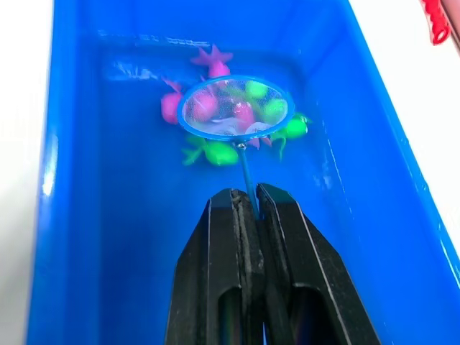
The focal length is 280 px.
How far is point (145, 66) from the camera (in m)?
0.22
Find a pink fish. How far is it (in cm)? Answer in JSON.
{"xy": [169, 100], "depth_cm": 20.0}
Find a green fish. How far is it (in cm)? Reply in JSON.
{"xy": [221, 154], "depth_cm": 19.0}
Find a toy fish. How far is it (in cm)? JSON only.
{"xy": [214, 60], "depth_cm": 22.7}
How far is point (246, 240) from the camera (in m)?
0.07
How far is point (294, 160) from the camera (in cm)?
22.8
